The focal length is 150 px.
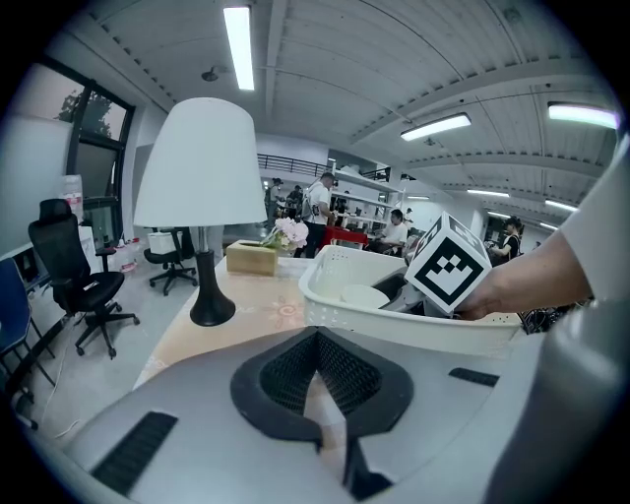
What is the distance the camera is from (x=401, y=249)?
2752mm

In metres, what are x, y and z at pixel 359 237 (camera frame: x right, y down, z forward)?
(0.715, -0.272, 2.309)

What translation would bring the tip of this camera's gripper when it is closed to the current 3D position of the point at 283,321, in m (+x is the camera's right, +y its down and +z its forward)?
(-0.072, 0.085, 0.179)

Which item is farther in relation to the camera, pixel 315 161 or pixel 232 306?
pixel 315 161

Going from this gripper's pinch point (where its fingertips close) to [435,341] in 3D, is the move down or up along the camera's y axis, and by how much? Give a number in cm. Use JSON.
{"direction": "down", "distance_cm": 4.5}

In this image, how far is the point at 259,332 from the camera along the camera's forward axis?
0.251 m

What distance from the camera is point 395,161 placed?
331.0 centimetres

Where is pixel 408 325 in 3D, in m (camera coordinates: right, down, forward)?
(0.094, 0.071, 0.127)

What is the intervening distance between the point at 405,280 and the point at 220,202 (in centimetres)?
28.3

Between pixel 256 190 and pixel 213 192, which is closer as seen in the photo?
pixel 213 192

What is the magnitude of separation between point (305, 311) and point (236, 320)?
0.197 metres

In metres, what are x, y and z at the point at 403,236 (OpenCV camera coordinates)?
(1.615, -0.331, 2.487)

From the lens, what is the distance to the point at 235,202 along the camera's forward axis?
6.38 inches

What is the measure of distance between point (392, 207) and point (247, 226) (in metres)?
3.997

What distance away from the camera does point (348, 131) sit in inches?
102.99

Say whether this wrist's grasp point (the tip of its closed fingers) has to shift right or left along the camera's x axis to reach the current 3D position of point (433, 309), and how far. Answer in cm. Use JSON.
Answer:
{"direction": "right", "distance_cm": 12.2}

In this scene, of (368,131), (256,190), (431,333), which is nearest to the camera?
(431,333)

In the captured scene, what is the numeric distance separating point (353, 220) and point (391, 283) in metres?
2.927

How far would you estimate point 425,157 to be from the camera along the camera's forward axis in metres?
2.737

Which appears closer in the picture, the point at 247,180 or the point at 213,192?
the point at 213,192

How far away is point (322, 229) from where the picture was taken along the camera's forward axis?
2.285m

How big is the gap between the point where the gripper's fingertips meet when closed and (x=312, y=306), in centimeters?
3.6

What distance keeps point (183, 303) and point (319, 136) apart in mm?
3745

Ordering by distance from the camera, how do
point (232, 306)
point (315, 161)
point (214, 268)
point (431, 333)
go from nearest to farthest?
point (431, 333), point (214, 268), point (232, 306), point (315, 161)

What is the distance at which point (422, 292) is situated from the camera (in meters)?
0.139

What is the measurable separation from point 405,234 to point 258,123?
12.024 ft

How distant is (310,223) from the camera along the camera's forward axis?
224.8cm
